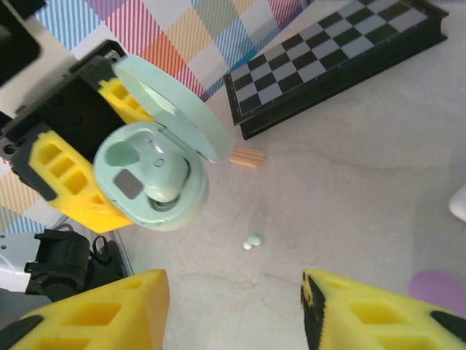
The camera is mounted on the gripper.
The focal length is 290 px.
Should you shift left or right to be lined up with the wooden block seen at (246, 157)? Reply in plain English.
With respect to the fingers, the wooden block seen at (246, 157) is located on the right.
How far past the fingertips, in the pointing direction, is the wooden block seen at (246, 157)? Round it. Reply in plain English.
Along the tool axis, the wooden block seen at (246, 157) sits beyond the tool tip by 39 cm.
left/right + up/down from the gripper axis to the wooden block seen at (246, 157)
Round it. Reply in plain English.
The alignment correction needed for the wooden block seen at (246, 157) in gripper coordinates is 3 cm right and 12 cm down.
